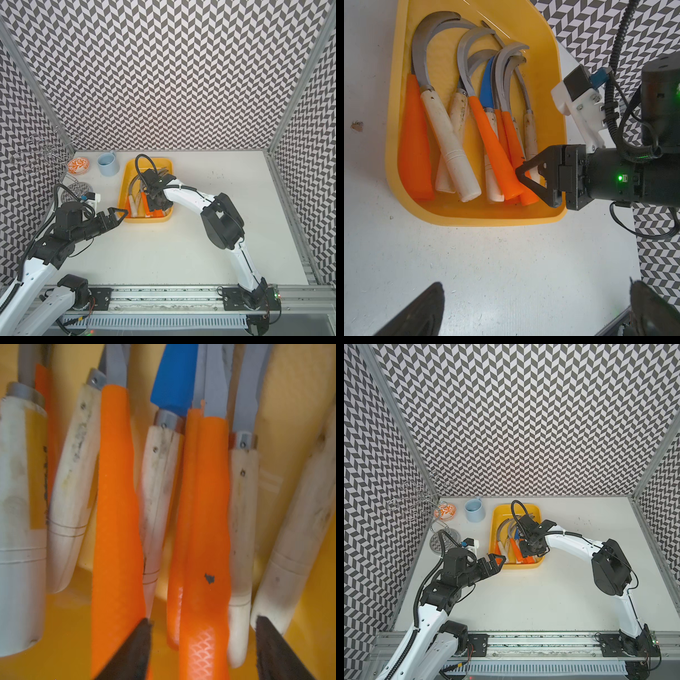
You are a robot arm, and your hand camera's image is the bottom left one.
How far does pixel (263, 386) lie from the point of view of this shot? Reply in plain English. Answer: The distance from the camera to pixel (263, 386) is 106 mm.
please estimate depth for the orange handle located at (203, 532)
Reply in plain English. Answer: Along the camera's viewing axis, the orange handle located at (203, 532) is 96 mm out.
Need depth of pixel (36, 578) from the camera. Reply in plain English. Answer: Along the camera's viewing axis, pixel (36, 578) is 121 mm out.
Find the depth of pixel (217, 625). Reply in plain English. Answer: The distance between the lens and pixel (217, 625) is 95 mm.
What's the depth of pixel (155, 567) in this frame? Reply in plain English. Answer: Pixel (155, 567) has a depth from the camera of 124 mm.
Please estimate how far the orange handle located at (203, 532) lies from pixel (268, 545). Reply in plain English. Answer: The vector from the orange handle located at (203, 532) to pixel (268, 545) has a length of 58 mm.
